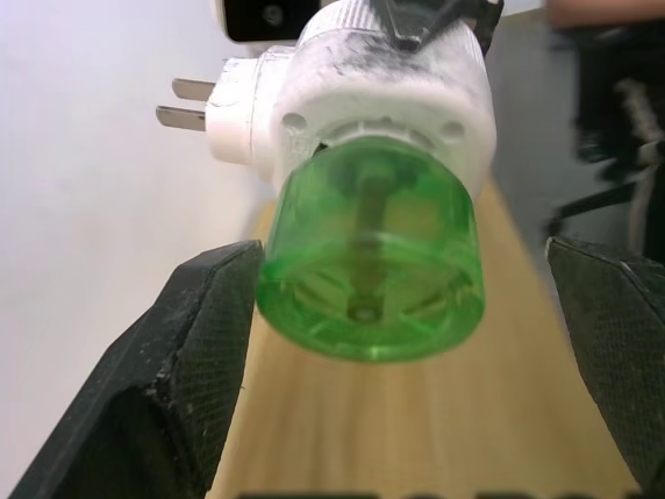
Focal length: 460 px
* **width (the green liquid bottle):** 43 mm
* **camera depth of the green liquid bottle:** 89 mm
